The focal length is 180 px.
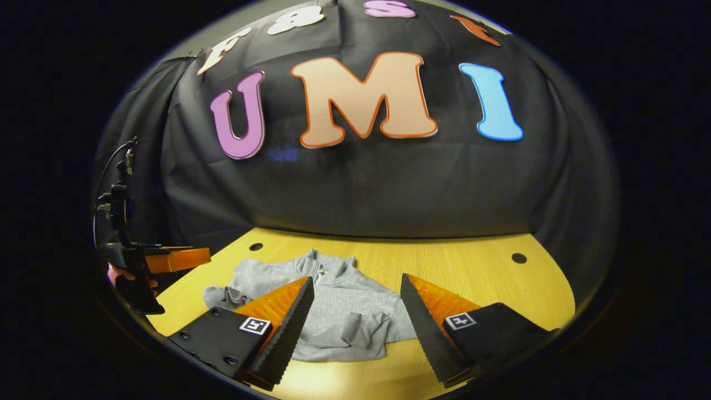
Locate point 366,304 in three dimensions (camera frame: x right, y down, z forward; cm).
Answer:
(1.9, 21.1, 28.5)

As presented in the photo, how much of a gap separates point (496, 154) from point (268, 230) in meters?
0.868

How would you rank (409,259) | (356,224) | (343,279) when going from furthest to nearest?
(356,224), (409,259), (343,279)

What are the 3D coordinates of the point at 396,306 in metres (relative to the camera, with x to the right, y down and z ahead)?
(0.073, 0.210, 0.270)

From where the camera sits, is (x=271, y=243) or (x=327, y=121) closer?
(x=327, y=121)

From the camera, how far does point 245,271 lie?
12.74 inches

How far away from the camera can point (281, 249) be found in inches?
20.60

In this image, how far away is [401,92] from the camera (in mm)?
393

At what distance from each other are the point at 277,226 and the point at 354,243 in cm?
30.4

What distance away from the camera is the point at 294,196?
1.789 ft

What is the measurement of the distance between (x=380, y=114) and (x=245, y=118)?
44.2cm

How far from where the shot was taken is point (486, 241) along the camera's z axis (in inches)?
17.82

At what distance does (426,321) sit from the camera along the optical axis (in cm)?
7.5

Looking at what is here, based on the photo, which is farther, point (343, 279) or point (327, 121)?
point (327, 121)

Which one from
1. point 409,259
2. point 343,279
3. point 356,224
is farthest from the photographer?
point 356,224

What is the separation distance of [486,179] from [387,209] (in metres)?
0.322

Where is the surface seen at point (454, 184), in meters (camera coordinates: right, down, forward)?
(0.273, -0.064, 0.443)

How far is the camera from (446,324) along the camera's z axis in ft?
0.207

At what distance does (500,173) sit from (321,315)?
0.618 m

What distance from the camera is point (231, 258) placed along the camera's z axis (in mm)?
470

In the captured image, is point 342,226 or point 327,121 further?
point 342,226

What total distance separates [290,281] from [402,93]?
2.025 ft

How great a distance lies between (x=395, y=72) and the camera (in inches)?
14.63
